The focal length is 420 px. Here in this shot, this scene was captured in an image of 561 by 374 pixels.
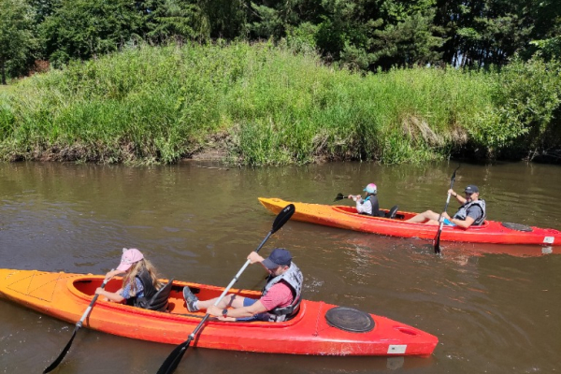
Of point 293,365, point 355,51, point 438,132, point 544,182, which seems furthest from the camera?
point 355,51

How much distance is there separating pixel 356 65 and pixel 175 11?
12.0 metres

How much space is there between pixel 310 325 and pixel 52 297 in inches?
117

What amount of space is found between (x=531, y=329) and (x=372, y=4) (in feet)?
71.4

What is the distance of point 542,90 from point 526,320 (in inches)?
415

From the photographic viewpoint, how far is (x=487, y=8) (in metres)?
26.3

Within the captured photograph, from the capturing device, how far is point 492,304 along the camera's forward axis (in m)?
5.27

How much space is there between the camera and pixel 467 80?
15.9 m

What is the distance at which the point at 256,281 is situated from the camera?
590 centimetres

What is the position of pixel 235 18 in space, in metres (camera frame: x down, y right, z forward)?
(-9.80, -2.63, 24.58)

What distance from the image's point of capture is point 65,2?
28891mm

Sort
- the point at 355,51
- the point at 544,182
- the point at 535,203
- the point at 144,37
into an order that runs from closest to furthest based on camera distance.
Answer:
the point at 535,203 → the point at 544,182 → the point at 355,51 → the point at 144,37

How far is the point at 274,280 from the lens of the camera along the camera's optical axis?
4328mm

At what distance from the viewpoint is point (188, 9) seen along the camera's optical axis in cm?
2480

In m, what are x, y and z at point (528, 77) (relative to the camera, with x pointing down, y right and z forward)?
(-3.43, 7.76, 13.23)

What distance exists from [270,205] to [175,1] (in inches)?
913

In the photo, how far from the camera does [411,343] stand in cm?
418

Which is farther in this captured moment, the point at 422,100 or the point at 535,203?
the point at 422,100

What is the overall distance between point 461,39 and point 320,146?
793 inches

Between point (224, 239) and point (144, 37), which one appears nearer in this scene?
point (224, 239)

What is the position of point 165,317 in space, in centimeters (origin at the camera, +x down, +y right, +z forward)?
(137, -120, 445)

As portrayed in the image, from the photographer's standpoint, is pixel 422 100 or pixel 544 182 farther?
pixel 422 100

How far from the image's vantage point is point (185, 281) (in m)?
5.41
